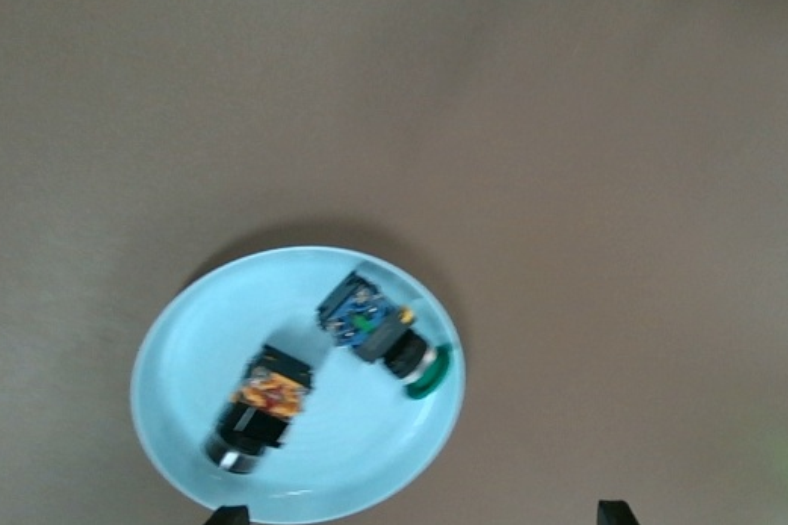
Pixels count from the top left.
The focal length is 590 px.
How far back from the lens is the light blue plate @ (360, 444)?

Approximately 38.5 centimetres.

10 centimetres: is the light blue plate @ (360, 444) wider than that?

yes

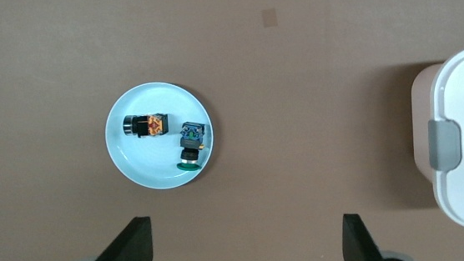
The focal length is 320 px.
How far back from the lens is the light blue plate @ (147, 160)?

Approximately 57.3 centimetres.

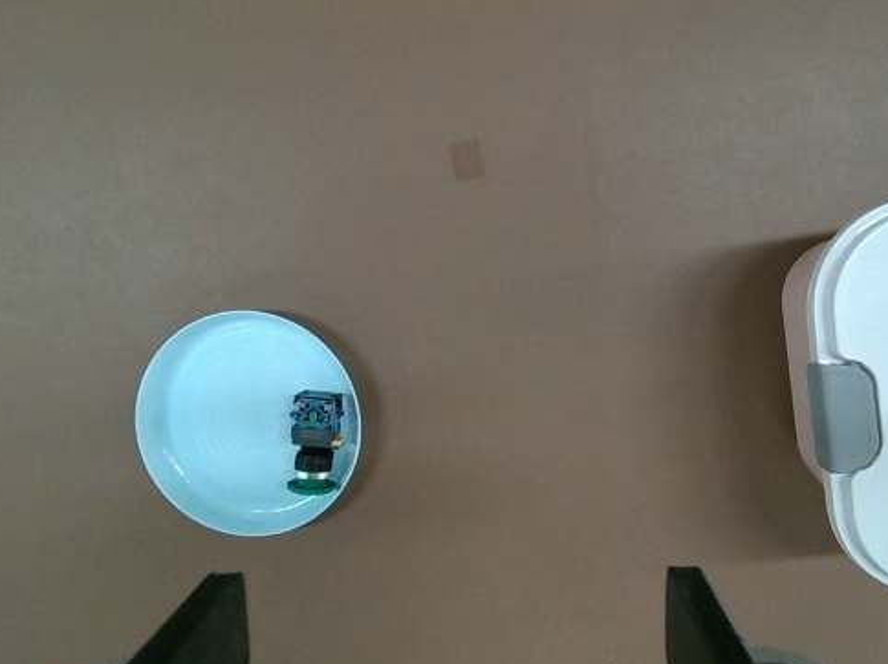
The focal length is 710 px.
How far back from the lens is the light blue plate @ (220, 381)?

Approximately 58.3 centimetres.

